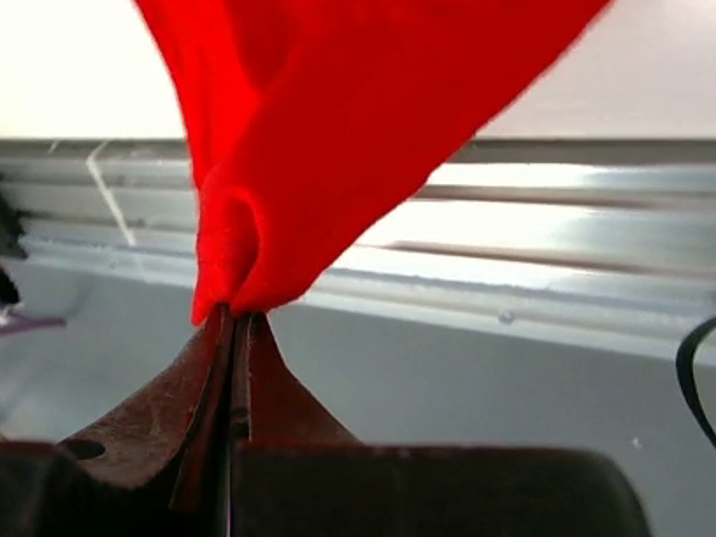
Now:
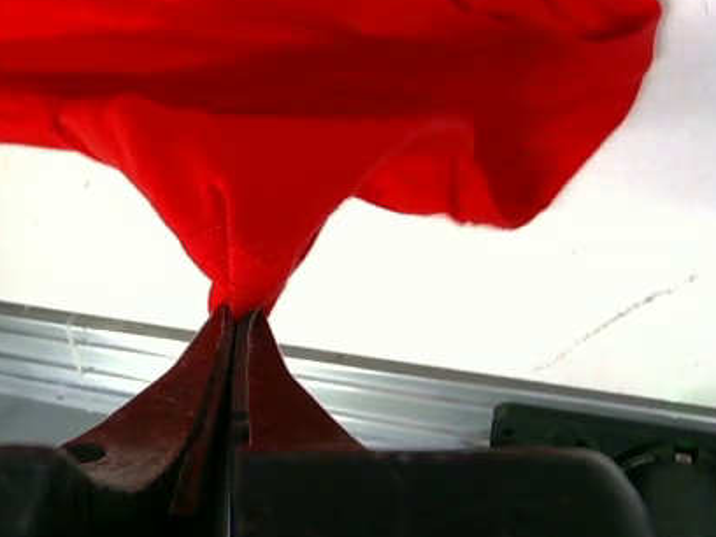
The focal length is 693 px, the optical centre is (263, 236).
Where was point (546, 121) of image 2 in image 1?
out of view
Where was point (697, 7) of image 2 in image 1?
out of view
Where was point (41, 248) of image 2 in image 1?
[27, 43]
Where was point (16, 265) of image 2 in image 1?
[15, 80]
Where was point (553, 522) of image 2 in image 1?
on the gripper
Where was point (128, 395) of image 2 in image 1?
[185, 255]
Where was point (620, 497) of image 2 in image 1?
on the gripper
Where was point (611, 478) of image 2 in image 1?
on the gripper
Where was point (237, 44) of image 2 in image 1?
out of view
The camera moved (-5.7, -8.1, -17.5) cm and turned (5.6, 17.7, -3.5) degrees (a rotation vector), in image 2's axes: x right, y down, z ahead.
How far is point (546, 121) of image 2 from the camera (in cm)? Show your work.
In image 1: out of view, so can't triangulate
Depth ≈ 29.5 cm
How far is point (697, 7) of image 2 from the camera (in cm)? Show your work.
In image 1: out of view, so can't triangulate
Depth ≈ 26.4 cm
